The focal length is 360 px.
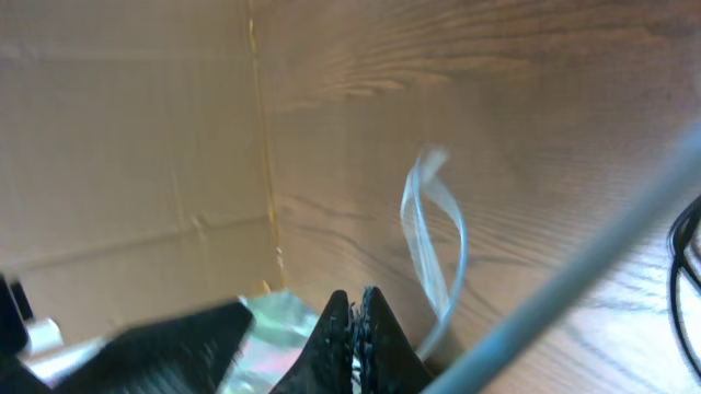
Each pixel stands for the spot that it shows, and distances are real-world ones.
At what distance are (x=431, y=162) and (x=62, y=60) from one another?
69.4cm

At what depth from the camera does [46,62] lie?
636mm

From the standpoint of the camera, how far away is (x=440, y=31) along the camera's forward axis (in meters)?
0.373

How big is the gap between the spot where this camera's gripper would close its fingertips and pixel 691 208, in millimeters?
262

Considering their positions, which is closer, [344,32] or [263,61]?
[344,32]

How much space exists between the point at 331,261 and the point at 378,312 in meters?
0.615

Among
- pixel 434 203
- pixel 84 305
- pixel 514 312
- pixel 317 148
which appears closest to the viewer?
pixel 514 312

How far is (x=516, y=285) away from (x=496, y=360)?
0.100 metres

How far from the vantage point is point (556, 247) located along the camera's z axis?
0.308 meters

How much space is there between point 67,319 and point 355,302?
86.2cm

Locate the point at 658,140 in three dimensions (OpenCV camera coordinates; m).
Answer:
(0.209, -0.037, 0.237)

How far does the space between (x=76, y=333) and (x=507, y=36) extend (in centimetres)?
90.6

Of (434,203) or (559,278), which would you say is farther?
(434,203)

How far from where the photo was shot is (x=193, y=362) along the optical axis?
0.170 m

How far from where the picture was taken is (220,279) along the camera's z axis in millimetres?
866

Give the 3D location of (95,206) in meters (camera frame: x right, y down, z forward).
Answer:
(-0.501, 0.022, 0.702)

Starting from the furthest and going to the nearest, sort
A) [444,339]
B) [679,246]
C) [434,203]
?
[444,339], [434,203], [679,246]

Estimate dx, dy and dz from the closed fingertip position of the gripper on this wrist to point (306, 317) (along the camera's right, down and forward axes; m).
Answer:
(-0.118, 0.317, 0.923)

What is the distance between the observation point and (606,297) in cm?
28.1

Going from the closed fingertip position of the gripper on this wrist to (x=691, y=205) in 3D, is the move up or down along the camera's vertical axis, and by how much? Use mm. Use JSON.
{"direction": "up", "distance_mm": 28}

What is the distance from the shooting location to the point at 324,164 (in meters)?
0.637

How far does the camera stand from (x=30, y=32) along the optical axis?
0.620 meters

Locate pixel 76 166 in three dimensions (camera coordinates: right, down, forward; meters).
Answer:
(-0.521, -0.055, 0.676)

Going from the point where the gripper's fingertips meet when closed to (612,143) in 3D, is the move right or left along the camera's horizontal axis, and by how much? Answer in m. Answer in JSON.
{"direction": "right", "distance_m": 0.196}

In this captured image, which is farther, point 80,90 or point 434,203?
point 80,90

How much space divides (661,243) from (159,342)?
321 mm

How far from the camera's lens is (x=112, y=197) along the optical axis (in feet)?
2.346
